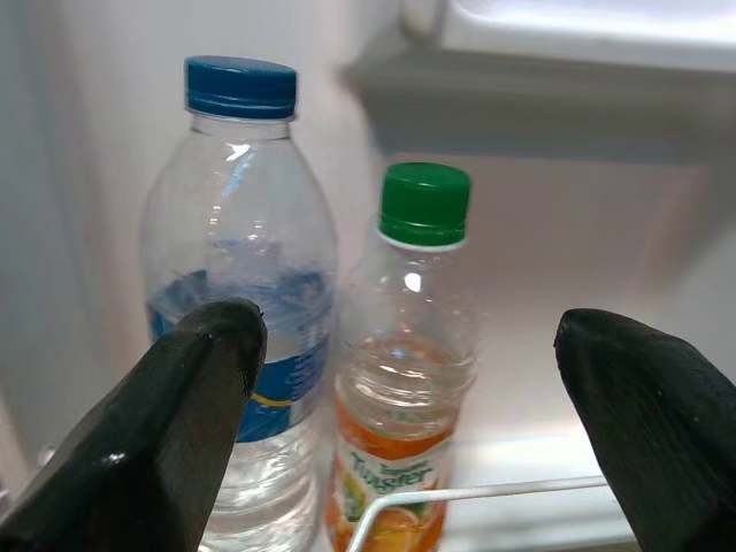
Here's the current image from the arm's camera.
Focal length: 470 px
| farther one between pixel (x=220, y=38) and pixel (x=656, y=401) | Pixel (x=220, y=38). |
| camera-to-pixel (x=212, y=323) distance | 8 centimeters. |
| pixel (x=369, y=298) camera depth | 17 centimeters. |
